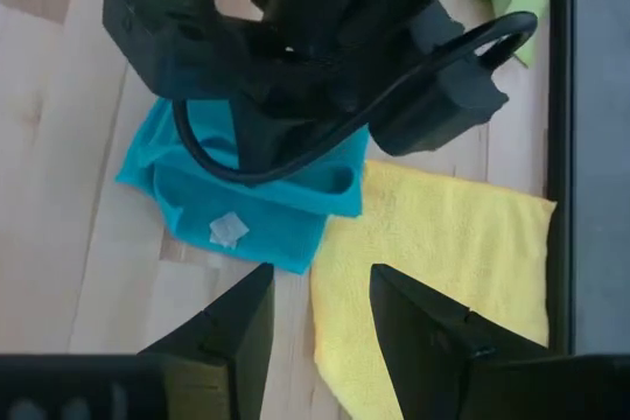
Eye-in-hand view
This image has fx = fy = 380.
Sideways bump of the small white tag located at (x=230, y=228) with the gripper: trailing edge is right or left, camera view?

right

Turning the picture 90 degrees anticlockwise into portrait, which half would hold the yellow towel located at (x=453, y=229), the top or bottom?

top

